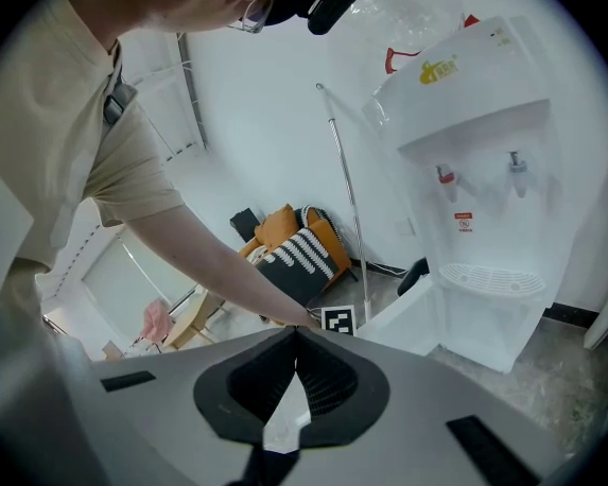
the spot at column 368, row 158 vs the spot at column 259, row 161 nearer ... The spot at column 368, row 158
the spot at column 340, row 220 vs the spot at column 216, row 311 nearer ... The spot at column 340, row 220
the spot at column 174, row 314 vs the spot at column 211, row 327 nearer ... The spot at column 211, row 327
